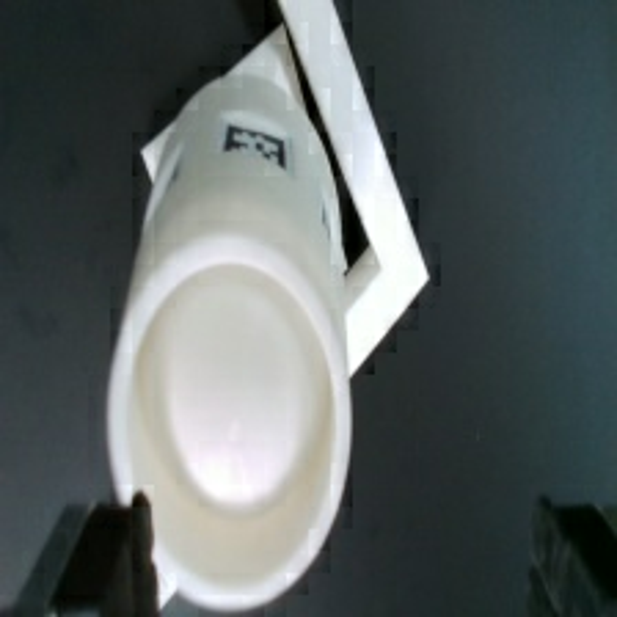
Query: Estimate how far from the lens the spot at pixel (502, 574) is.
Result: 33.1 cm
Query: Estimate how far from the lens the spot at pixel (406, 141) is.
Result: 26.3 cm
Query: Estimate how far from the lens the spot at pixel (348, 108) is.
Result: 22.5 cm
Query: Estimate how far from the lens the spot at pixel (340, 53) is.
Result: 21.9 cm
